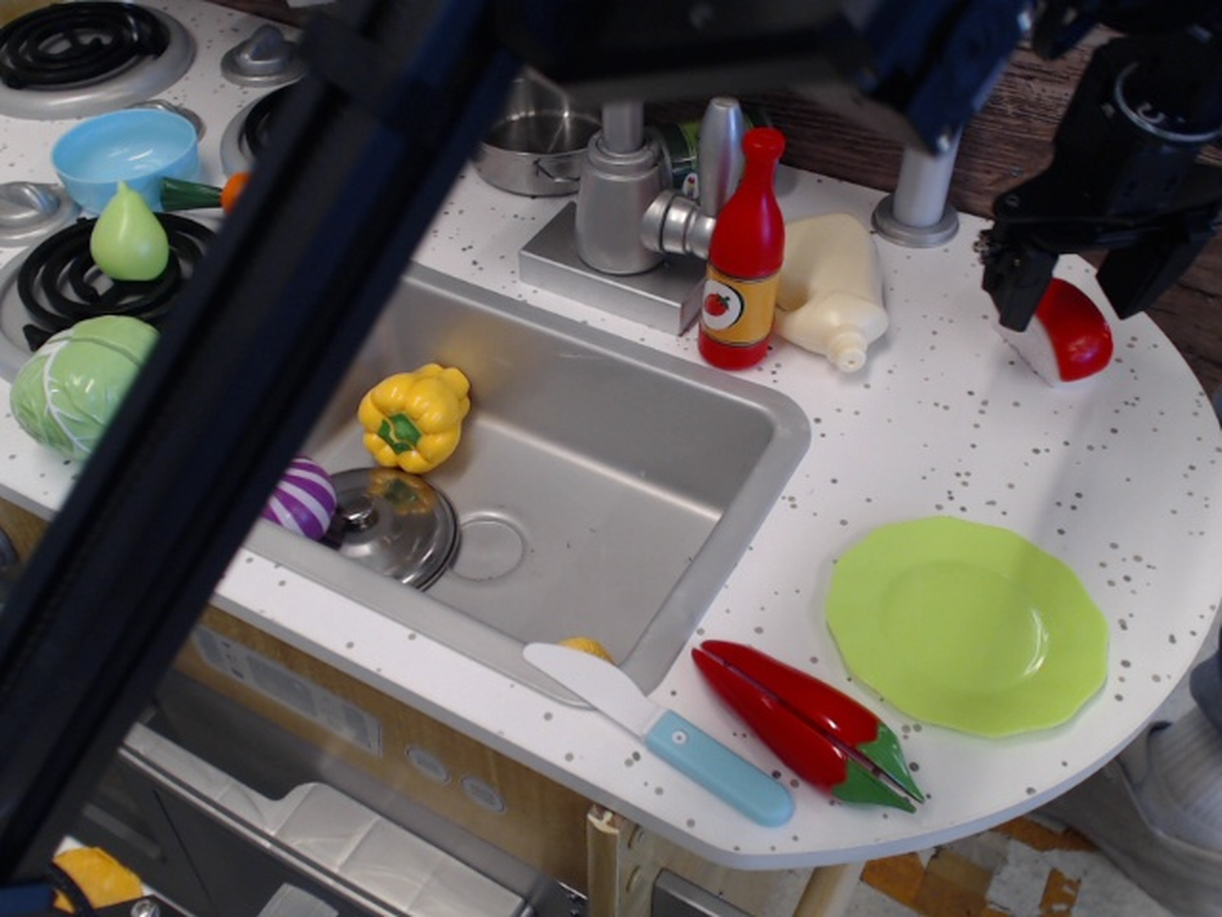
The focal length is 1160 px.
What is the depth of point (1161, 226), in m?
0.462
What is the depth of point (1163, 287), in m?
0.483
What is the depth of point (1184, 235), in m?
0.459
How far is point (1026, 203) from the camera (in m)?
0.441
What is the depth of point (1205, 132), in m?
0.399
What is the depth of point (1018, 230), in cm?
45.0
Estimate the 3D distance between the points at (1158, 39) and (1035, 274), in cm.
9.7
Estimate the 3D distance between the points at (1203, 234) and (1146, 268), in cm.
2.8
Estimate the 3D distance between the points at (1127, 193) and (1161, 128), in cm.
3.5
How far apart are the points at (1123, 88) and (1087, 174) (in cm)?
4.0
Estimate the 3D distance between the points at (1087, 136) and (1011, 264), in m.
0.054
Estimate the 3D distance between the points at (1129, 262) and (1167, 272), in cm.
2.1
